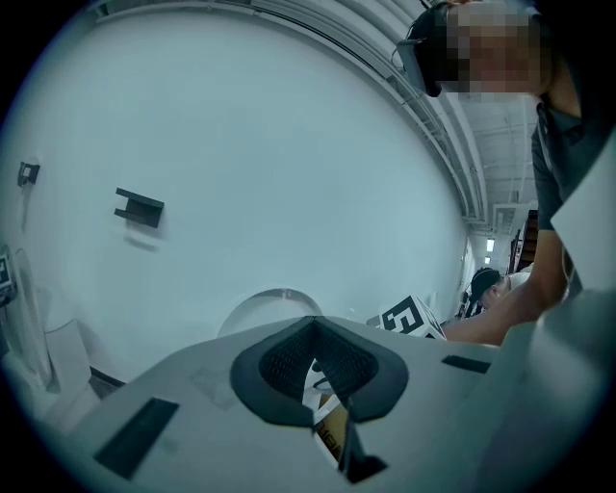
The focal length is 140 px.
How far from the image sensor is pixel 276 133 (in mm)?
521

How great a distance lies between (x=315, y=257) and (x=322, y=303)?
25.2cm

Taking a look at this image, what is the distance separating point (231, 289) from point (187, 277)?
17.5cm

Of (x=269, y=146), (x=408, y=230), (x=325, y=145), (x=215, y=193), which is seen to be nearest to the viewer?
(x=215, y=193)

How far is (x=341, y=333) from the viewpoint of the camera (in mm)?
73

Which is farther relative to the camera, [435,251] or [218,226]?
[435,251]

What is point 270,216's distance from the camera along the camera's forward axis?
558 mm

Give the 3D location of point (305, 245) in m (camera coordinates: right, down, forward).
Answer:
(-0.023, -0.001, 0.637)

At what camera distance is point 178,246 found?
416 mm

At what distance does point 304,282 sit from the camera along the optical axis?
2.148 ft

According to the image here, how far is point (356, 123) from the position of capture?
702 millimetres

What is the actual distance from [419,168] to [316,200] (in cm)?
116.5

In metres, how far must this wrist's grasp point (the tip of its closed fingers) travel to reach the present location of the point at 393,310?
0.14

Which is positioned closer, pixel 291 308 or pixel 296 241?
pixel 291 308

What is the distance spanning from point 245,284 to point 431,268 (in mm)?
1776

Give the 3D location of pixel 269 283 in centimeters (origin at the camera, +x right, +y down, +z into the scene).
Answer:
(-17.1, 16.1, 58.4)

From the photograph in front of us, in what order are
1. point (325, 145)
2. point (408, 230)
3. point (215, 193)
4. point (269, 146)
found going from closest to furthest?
point (215, 193), point (269, 146), point (325, 145), point (408, 230)

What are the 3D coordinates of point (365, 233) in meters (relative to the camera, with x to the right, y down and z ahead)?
(0.309, -0.067, 0.794)

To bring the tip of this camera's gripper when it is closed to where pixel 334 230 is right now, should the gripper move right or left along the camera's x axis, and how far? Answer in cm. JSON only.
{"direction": "right", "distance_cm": 10.7}

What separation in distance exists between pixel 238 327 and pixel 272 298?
11.7cm

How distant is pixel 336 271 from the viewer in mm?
729

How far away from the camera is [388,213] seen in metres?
0.88

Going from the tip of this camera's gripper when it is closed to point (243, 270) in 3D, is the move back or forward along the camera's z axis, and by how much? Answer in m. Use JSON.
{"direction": "forward", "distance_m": 0.421}

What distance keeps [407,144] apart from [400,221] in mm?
713

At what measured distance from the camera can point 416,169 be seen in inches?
40.72

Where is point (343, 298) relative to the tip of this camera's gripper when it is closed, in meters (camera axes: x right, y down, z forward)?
(0.171, 0.246, 0.660)

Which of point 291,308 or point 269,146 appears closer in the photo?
point 291,308
